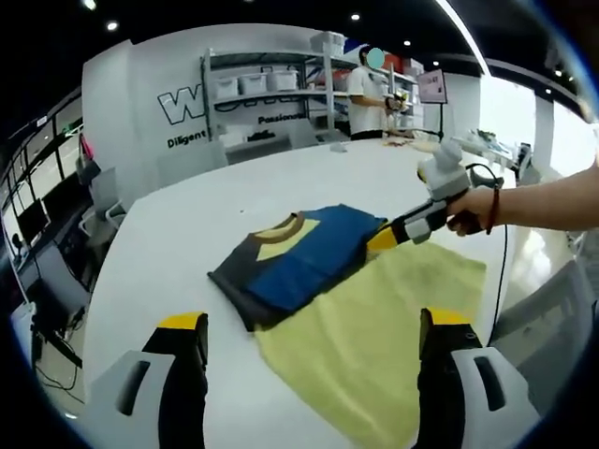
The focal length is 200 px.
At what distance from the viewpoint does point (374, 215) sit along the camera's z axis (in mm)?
458

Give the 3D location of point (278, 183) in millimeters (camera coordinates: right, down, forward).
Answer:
(-90, -143, 684)

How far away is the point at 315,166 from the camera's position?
841 mm

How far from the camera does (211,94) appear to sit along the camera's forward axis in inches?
60.67

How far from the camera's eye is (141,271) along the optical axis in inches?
12.98

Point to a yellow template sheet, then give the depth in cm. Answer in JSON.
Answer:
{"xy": [384, 346], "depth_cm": 19.7}

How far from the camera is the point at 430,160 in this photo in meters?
0.223

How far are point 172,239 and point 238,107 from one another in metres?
2.516

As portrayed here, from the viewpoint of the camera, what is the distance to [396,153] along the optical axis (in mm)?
1022

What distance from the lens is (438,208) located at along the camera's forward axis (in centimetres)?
22.2

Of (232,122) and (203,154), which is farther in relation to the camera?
(232,122)

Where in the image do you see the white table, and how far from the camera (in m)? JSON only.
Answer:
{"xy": [178, 224], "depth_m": 0.495}

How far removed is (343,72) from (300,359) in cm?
388.8

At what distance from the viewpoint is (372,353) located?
0.631ft

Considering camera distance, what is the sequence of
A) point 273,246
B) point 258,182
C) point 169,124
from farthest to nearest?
point 169,124 → point 258,182 → point 273,246

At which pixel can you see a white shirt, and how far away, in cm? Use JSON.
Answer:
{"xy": [365, 94], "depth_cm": 131.4}

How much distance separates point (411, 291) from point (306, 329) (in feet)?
0.553

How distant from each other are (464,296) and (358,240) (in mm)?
228

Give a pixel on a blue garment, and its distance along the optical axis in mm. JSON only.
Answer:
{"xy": [299, 257], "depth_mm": 346}

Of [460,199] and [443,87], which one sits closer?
[460,199]

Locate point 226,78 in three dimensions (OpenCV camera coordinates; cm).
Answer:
(-82.6, -155.0, 155.9)
